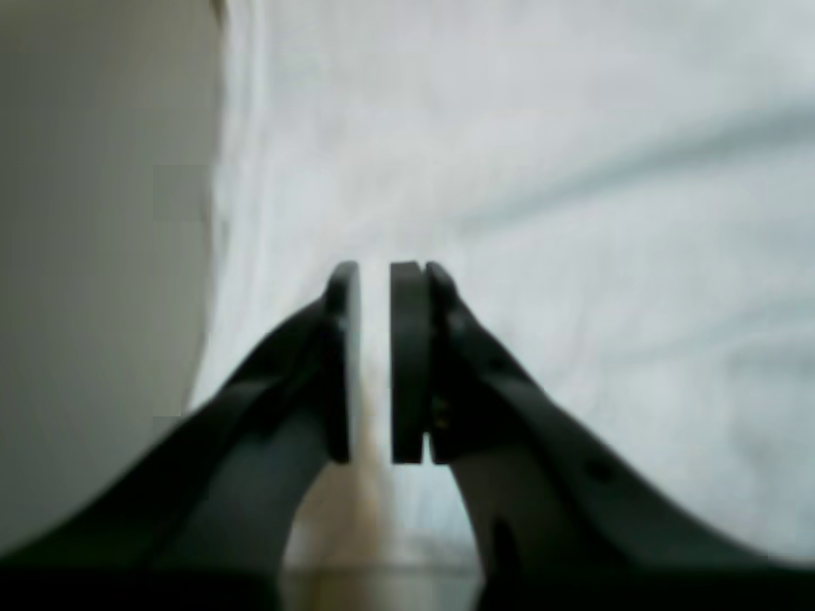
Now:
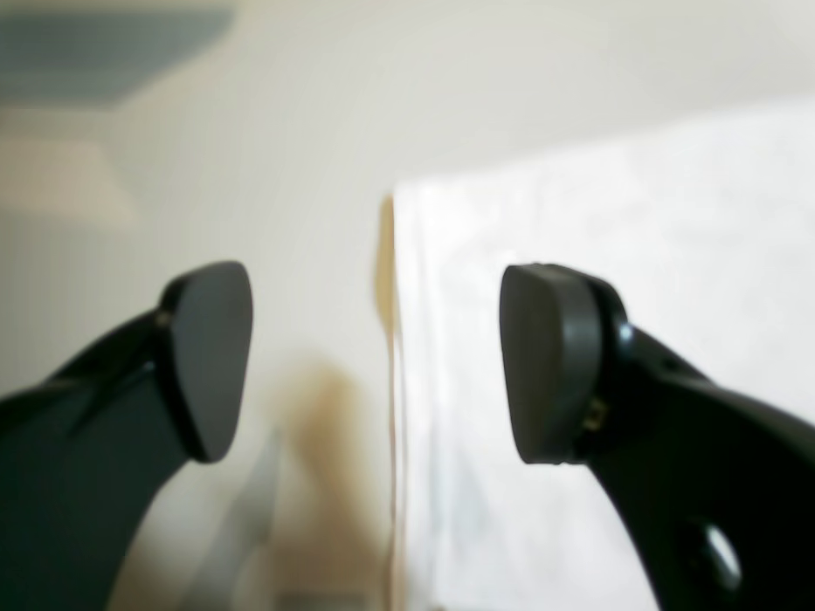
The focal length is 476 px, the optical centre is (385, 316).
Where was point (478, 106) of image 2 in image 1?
out of view
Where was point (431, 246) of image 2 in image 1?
out of view
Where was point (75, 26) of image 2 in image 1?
out of view
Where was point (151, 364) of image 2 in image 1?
on the gripper
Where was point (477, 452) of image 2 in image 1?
[430, 69]
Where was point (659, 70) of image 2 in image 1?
out of view
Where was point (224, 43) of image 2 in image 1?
out of view
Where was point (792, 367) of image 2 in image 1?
out of view
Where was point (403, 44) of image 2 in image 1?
out of view
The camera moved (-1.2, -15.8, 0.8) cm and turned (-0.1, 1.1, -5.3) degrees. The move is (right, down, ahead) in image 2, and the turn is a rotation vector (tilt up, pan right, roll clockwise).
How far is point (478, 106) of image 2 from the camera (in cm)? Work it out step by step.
Same point in image 1: out of view, so can't triangulate
Depth by eye: about 24.3 cm
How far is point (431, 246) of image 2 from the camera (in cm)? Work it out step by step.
Same point in image 1: out of view, so can't triangulate
Depth by eye: about 22.5 cm
